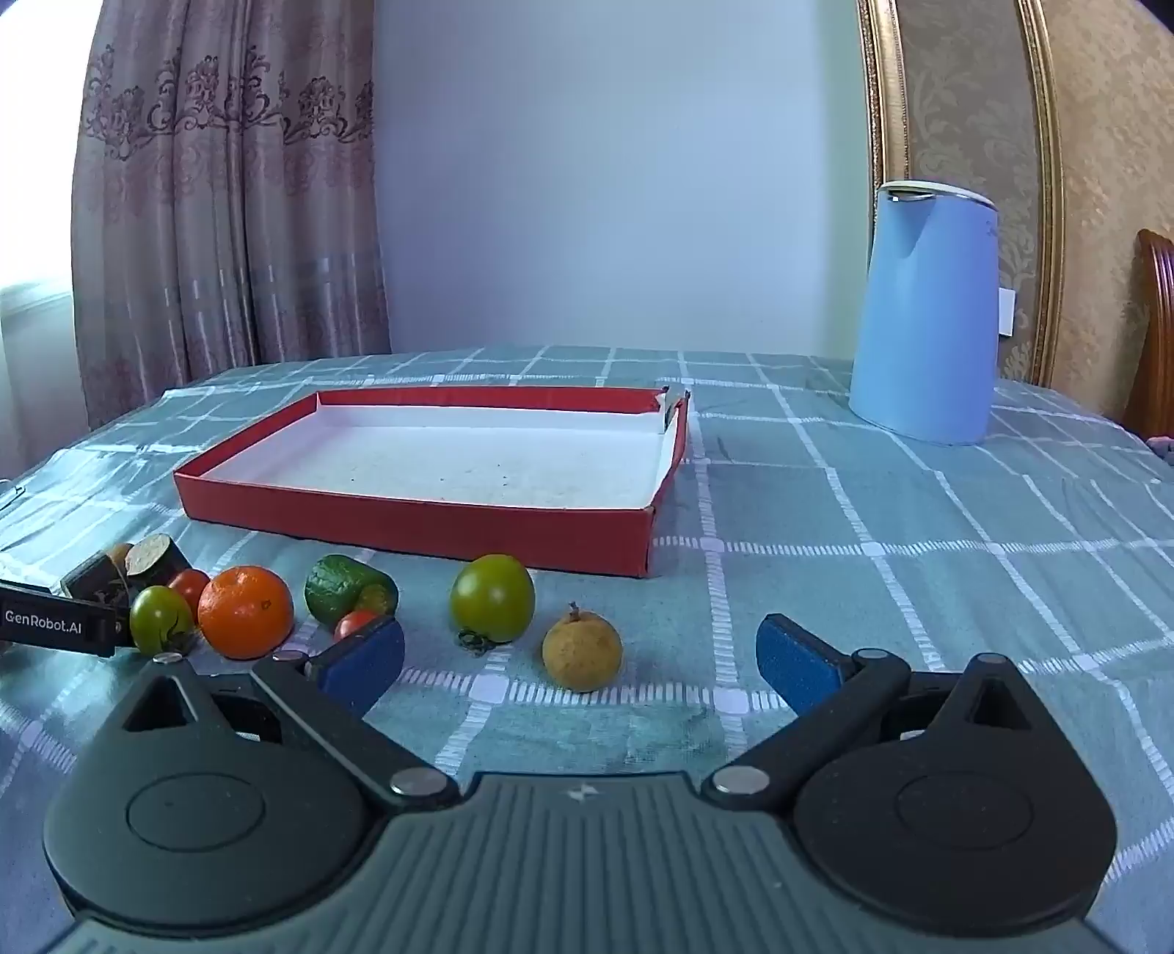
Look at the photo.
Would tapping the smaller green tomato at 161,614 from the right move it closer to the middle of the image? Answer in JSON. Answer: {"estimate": "no"}
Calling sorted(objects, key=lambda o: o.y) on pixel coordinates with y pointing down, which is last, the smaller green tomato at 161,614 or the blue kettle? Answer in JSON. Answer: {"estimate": "the smaller green tomato"}
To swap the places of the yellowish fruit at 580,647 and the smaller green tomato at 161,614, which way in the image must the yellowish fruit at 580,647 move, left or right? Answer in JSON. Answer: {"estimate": "left"}
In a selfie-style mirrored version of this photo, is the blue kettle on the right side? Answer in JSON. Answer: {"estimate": "no"}
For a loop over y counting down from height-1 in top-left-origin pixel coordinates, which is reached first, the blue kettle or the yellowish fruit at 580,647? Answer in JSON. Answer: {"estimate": "the yellowish fruit"}
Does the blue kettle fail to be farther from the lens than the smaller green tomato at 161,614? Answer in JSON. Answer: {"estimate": "no"}
